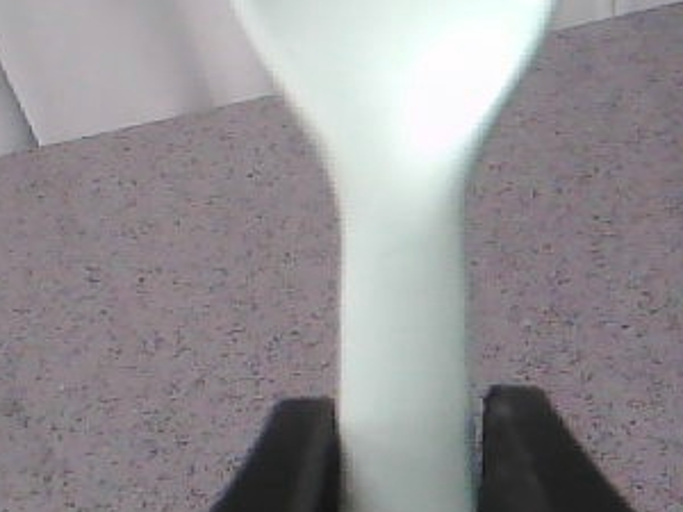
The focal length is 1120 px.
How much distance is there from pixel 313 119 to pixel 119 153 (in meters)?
0.638

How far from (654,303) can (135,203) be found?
32.6 centimetres

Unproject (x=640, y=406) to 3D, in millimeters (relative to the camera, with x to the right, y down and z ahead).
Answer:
(137, 69, 512)

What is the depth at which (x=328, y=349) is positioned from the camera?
577 millimetres

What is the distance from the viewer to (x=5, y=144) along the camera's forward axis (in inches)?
30.49

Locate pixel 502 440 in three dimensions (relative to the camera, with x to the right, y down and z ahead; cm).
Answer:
(1.5, 1.7, 10.2)

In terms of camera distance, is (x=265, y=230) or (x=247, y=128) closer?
(x=265, y=230)

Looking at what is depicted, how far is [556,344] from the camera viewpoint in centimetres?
55.0

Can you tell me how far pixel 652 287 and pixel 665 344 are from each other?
0.038 m

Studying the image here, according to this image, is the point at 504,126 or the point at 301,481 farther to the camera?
the point at 504,126

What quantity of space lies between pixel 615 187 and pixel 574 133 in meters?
0.057

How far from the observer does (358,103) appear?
13.0cm

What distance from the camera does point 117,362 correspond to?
60.7cm

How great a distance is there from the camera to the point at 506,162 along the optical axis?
66.0 centimetres

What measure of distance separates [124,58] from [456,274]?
655 mm

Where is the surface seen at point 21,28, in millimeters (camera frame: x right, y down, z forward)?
(-203, -145, 720)

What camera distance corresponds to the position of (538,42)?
131 mm

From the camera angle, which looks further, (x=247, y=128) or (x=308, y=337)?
(x=247, y=128)

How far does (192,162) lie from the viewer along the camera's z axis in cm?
72.4

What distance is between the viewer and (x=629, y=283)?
56.9 centimetres

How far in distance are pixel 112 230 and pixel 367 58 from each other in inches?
22.69

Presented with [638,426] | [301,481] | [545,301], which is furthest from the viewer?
[545,301]

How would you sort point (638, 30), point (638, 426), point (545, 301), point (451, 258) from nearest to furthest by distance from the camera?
point (451, 258) → point (638, 426) → point (545, 301) → point (638, 30)
